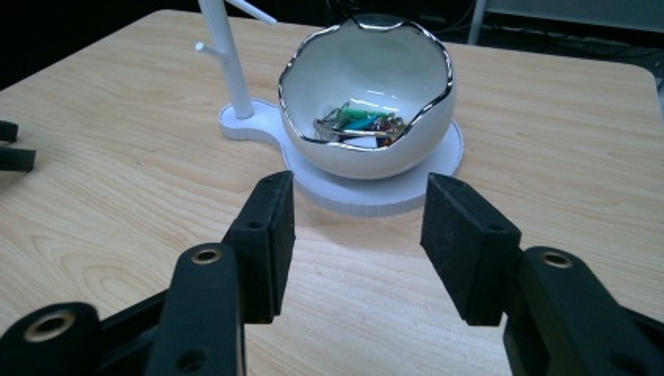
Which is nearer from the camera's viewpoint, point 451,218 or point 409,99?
point 451,218

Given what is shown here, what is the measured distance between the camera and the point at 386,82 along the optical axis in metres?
0.306

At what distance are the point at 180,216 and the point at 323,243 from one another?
0.131 m

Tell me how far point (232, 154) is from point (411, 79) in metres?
0.188

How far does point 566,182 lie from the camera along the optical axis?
0.282 m

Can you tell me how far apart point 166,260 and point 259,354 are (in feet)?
0.365

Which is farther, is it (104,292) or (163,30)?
(163,30)

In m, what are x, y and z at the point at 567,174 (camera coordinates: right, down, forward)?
(0.202, -0.011, 0.288)

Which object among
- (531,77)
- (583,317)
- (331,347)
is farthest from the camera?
(531,77)

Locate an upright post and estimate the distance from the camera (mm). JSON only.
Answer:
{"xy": [226, 63], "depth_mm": 321}

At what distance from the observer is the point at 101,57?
0.544 meters

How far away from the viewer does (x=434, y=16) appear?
1945 mm

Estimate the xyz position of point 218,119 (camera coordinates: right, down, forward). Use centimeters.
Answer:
(-12.1, -7.3, 36.6)

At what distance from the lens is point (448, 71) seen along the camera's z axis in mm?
238

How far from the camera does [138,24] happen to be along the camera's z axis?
62.6 centimetres

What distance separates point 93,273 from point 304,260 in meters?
0.168

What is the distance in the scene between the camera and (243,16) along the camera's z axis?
5.072 feet

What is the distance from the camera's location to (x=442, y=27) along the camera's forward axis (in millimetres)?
1870

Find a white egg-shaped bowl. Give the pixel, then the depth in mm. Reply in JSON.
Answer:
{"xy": [368, 94], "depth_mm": 313}
